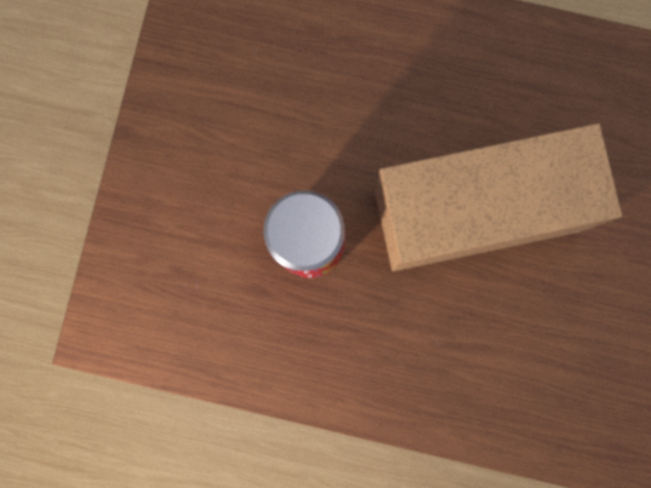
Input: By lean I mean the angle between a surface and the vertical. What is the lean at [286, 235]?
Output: roughly 90°
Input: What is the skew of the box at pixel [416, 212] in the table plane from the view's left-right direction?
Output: roughly 12°
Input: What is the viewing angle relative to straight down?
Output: roughly 7°
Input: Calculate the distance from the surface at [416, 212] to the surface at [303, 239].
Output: roughly 106 mm
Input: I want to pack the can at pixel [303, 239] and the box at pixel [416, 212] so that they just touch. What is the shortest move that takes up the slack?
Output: roughly 43 mm
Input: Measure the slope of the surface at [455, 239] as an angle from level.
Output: roughly 0°
